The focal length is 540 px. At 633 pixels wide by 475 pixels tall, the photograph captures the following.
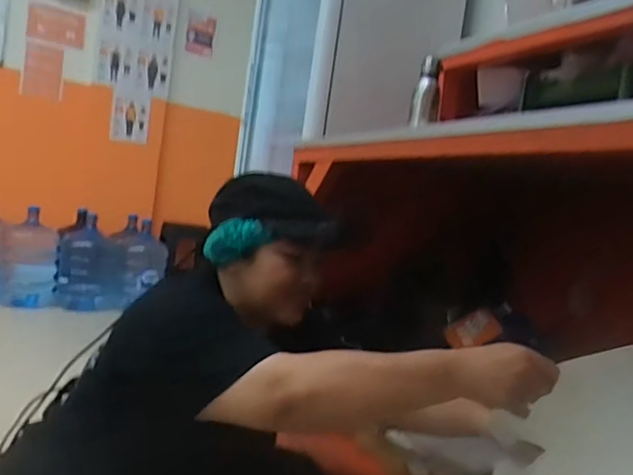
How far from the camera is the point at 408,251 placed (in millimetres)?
1396

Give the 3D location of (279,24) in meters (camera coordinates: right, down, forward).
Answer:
(-0.127, -0.725, 1.851)

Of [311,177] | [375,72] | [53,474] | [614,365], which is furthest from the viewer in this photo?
[375,72]

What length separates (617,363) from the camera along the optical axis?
2.072ft

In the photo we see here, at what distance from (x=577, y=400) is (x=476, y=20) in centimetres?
114.3

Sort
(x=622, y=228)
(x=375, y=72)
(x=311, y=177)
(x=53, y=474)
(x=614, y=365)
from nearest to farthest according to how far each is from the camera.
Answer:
1. (x=614, y=365)
2. (x=53, y=474)
3. (x=622, y=228)
4. (x=311, y=177)
5. (x=375, y=72)

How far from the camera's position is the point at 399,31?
1.343 metres

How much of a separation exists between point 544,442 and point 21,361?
57.82 inches

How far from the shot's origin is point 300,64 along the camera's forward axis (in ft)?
5.985

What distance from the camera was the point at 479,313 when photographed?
4.500 ft

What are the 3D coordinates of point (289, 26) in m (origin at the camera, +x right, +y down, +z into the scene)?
(-0.090, -0.710, 1.827)

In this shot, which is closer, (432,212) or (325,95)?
(432,212)

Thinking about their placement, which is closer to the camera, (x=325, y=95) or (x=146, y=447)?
(x=146, y=447)

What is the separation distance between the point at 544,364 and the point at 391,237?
0.809 meters

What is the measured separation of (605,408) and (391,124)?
0.896 metres

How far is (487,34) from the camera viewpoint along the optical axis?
1.419 metres

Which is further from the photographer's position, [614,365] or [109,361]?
[109,361]

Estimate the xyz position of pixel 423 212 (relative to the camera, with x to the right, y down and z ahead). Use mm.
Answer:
(269, -62, 1366)

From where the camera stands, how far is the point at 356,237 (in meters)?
1.454

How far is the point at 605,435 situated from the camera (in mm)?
660

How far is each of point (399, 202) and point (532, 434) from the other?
748 mm

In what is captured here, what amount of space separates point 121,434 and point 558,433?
0.657 m

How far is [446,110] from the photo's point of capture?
1440 millimetres
